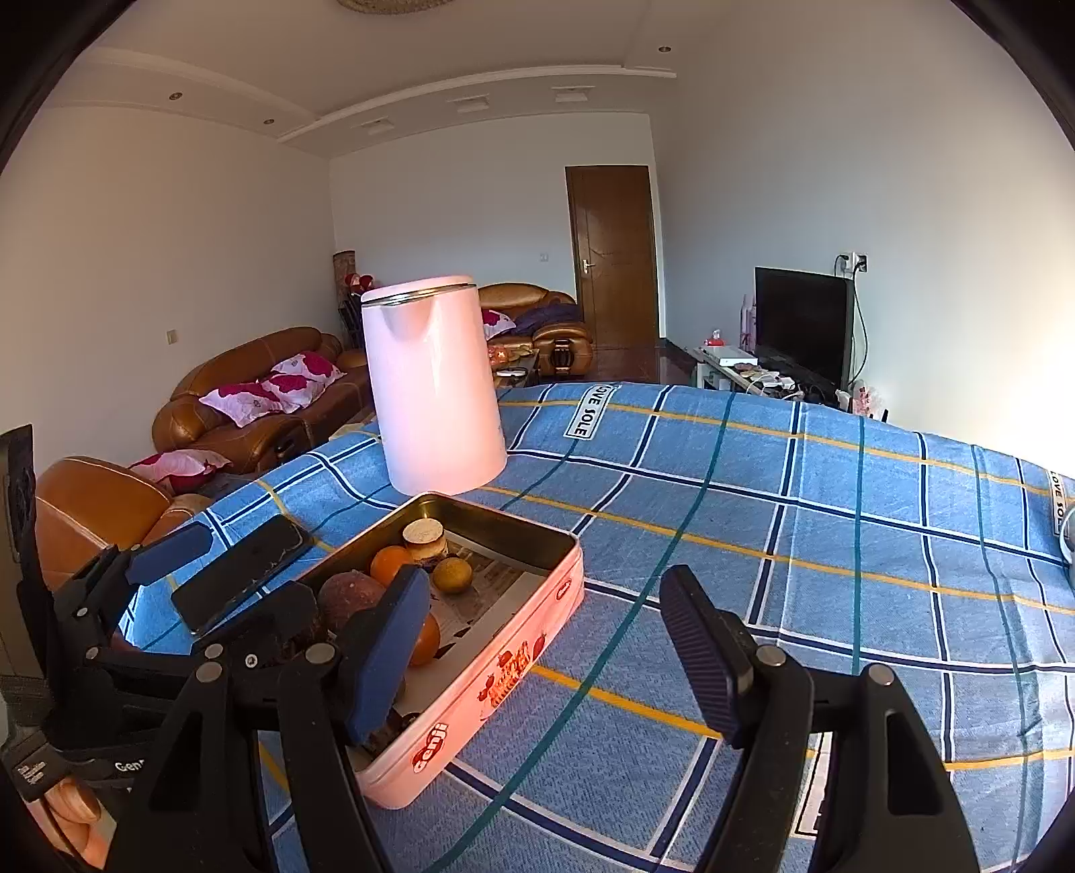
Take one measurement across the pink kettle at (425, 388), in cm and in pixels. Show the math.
Real size: about 12.2 cm
Edges: (374, 398), (492, 377)
Size in pixels = sqrt((492 - 374)^2 + (398 - 377)^2) = 120 px
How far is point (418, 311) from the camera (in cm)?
33.8
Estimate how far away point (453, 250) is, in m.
3.802
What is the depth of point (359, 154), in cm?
324.0
